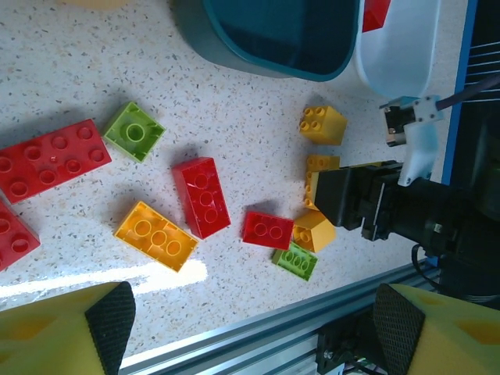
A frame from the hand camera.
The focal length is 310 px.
Does steering the gripper right carry it toward the red brick @ <201, 195>?
No
Does shifting the gripper leftward increase its distance from the yellow brick @ <156, 237>?
No
Quick check: if the gripper pushes 70 millimeters straight ahead, do the fingertips go beyond the yellow brick @ <156, 237>?
No
